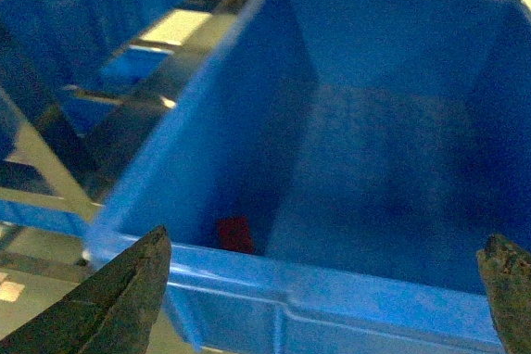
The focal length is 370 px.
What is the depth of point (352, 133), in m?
0.544
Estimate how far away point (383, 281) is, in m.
0.182
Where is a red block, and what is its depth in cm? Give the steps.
Location: (235, 233)
Endpoints: (219, 238), (249, 234)
Apparent span = √((249 - 219)² + (238 - 234)²) = 30 px
Actual span ≈ 3.1 cm
Depth = focal length × actual span / apparent span = 370 × 3.1 / 30 = 38.2 cm
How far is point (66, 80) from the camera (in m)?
0.563
